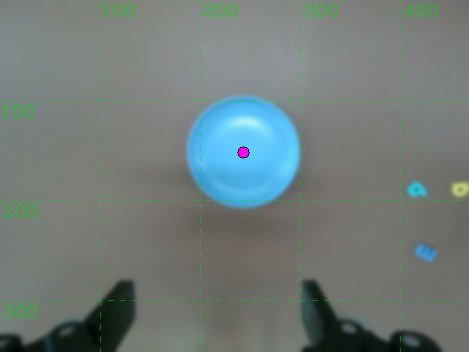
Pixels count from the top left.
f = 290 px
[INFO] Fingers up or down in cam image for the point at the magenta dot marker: up
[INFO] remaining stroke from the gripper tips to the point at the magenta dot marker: 36.0 centimetres
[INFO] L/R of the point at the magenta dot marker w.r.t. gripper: right
